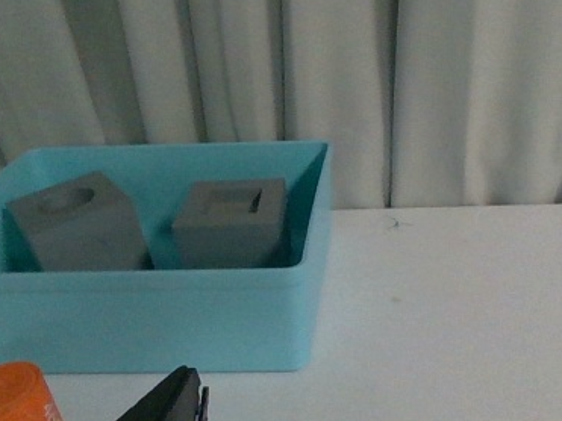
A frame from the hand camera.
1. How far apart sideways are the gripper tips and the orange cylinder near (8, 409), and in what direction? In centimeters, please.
21.4 left
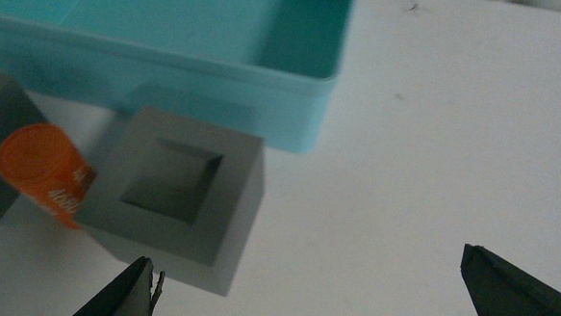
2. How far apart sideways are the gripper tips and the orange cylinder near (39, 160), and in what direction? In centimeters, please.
14.8 left
